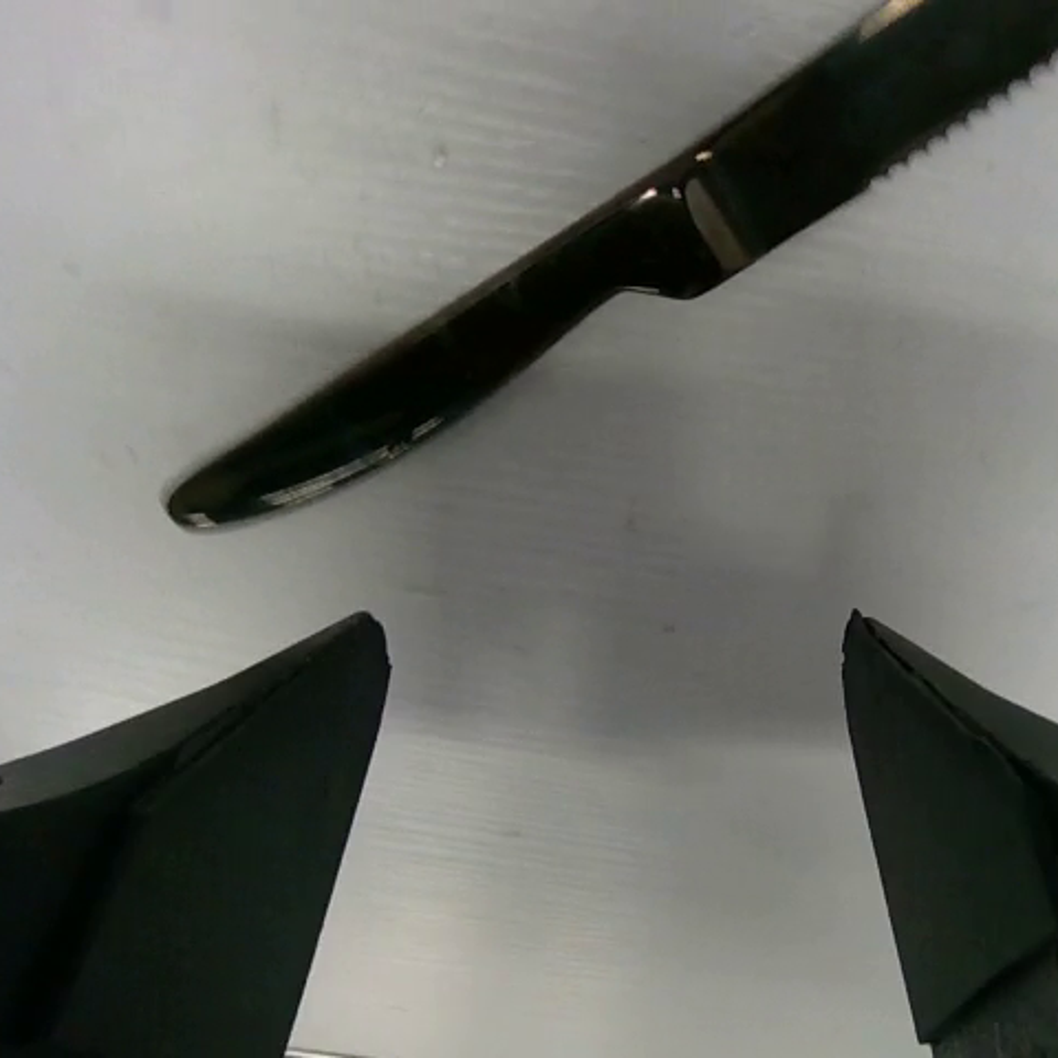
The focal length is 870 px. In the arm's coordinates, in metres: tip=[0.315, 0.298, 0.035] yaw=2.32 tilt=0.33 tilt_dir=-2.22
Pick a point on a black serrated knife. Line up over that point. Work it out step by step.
Black serrated knife: pixel (918, 65)
Going straight down, the gripper lands at: (625, 563)
Error right in the picture ≈ 0.041 m
Error up in the picture ≈ 0.087 m
Picture right, in the arm's axes = (cos(yaw), sin(yaw)) = (cos(2.32), sin(2.32)) = (-0.681, 0.732)
Picture up, in the arm's axes = (-sin(yaw), cos(yaw)) = (-0.732, -0.681)
Move = error right × picture right + error up × picture up = 0.041 × (-0.681, 0.732) + 0.087 × (-0.732, -0.681) = (-0.092, -0.029) m
Target = tip + move = (0.315, 0.298) + (-0.092, -0.029) = (0.223, 0.269) m
Distance to move = √((-0.092)² + (-0.029)²) = 0.096 m
Lined up to begin with (within 0.02 m)? 0.096 ≥ 0.02, so no
